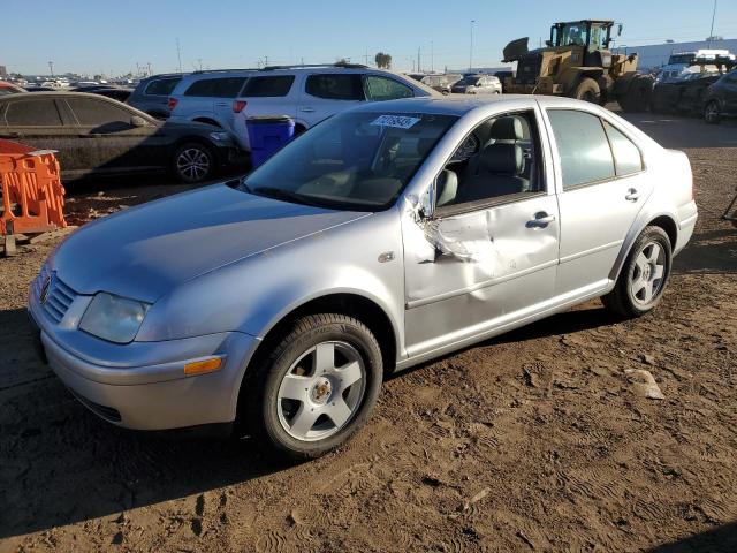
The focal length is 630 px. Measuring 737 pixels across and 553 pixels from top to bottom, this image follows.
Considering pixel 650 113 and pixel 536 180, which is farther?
pixel 650 113

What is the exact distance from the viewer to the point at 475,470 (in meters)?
2.86

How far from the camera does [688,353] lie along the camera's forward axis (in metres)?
4.05

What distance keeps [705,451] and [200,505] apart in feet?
7.70

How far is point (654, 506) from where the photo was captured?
2627mm

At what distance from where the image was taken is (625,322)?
4.56 meters

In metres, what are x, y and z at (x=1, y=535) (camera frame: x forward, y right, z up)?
(2.46, -1.43, -1.01)

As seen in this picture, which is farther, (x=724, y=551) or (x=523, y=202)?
(x=523, y=202)

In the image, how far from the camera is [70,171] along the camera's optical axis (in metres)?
8.58

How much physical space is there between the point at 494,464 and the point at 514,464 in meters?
0.09

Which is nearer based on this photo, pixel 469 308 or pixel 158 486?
pixel 158 486

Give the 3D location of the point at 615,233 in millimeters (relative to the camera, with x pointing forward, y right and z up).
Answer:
(4117, 1618, 283)

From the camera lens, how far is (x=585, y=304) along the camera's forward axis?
16.1 ft

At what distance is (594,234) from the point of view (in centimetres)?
397

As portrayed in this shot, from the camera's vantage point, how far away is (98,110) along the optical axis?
29.1ft

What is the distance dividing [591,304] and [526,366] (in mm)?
1341

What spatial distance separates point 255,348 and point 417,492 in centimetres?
94

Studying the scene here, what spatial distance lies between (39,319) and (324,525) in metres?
1.62

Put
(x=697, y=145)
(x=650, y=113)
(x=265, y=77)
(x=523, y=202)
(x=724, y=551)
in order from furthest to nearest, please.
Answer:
(x=650, y=113), (x=697, y=145), (x=265, y=77), (x=523, y=202), (x=724, y=551)

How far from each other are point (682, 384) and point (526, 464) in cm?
135

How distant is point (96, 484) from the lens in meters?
2.76

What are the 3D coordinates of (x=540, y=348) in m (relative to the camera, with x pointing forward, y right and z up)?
(4.13, 1.13, -0.47)

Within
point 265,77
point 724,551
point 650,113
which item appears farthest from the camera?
point 650,113
